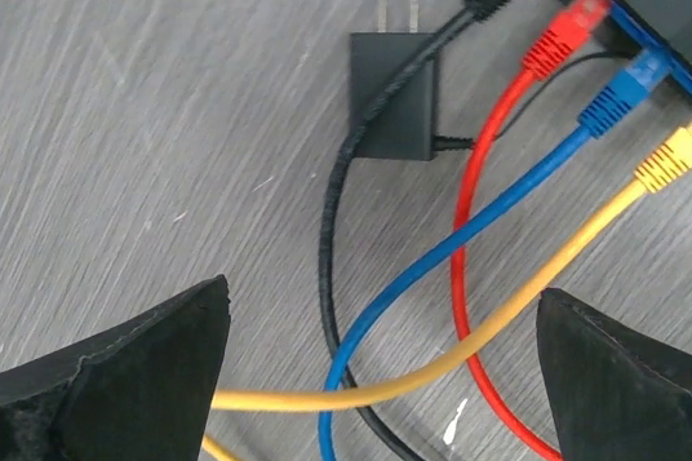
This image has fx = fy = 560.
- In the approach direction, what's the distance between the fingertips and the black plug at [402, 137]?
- 8.7 centimeters.
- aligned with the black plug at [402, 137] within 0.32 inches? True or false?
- False.
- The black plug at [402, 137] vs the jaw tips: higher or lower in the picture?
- Higher.
